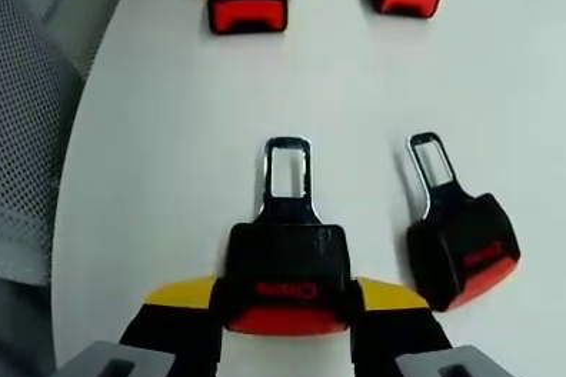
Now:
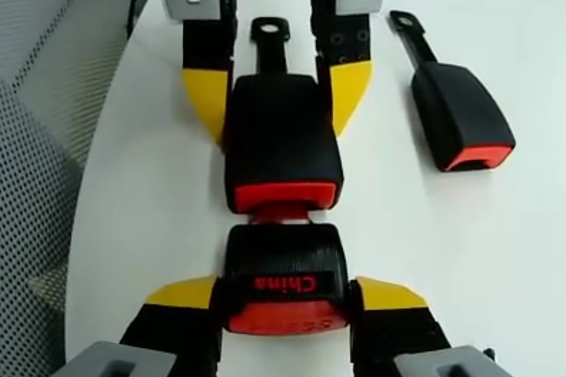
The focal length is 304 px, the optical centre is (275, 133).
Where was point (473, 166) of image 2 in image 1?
[408, 12]
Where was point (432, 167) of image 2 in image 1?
[371, 11]
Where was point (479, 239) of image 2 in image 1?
[420, 64]
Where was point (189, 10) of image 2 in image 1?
out of view
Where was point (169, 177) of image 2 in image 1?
[171, 19]
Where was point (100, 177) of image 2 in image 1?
[119, 27]
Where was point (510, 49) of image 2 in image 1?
out of view
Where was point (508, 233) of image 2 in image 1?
[451, 68]
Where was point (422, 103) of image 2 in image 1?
out of view
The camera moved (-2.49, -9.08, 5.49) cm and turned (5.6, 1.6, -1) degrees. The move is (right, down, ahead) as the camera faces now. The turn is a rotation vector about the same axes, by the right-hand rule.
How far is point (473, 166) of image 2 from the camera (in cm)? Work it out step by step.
In image 1: (408, 12)
Lens distortion: too large to triangulate
Estimated depth ≈ 16.0 cm
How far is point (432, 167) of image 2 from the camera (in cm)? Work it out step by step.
In image 1: (371, 11)
Lens distortion: too large to triangulate
Estimated depth ≈ 16.9 cm
